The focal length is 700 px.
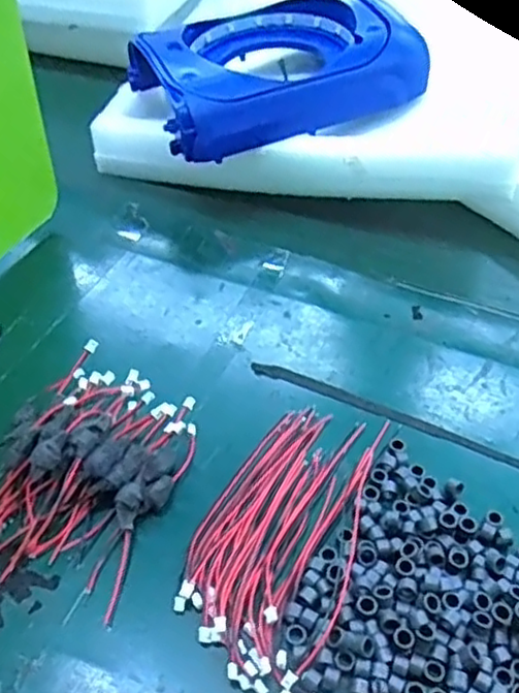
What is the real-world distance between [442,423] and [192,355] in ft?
0.558

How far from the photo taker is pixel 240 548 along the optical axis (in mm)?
373

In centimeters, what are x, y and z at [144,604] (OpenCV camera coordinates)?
(-5.8, 13.1, 35.3)

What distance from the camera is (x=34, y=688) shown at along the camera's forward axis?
0.324 meters

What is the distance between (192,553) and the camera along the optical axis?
1.213 feet

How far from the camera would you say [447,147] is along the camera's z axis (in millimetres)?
540

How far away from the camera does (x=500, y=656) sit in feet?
1.090

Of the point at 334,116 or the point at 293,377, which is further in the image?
the point at 334,116

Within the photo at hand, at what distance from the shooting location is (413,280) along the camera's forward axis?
53.6 cm

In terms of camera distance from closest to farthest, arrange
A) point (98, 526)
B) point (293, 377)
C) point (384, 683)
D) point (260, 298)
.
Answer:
point (384, 683) → point (98, 526) → point (293, 377) → point (260, 298)

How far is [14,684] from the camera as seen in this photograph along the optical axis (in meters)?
0.325

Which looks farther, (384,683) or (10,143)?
(10,143)

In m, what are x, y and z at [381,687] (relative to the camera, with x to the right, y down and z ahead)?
(0.057, 0.159, 0.321)

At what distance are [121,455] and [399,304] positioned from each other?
23.7 centimetres

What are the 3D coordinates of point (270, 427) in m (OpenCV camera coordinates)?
(0.007, 0.050, 0.433)

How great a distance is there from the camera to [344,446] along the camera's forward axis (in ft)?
1.396

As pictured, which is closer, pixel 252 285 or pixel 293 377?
pixel 293 377

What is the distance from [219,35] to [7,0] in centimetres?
22.5

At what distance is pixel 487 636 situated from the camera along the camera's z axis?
336 millimetres

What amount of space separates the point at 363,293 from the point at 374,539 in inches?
8.09

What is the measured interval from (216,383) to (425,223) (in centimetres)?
23.3

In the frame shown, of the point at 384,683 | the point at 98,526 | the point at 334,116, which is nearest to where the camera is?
the point at 384,683

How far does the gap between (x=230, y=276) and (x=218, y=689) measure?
0.968ft
